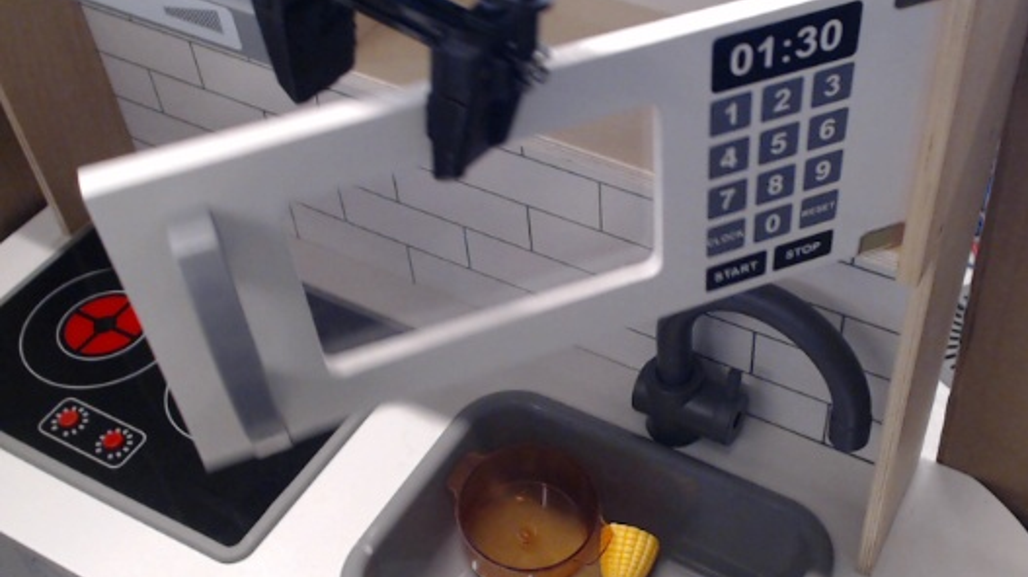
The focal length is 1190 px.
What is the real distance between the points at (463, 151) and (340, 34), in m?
0.065
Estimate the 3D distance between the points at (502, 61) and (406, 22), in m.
0.032
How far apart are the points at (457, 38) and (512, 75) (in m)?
0.017
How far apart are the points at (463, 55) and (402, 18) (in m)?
0.029
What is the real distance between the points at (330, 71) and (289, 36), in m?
0.027
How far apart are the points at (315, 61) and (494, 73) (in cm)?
7.3
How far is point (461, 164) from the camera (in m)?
0.337
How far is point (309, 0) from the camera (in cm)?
34.1
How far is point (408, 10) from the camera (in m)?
0.320
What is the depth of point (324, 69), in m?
0.363
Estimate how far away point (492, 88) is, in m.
0.319
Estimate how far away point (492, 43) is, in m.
0.307
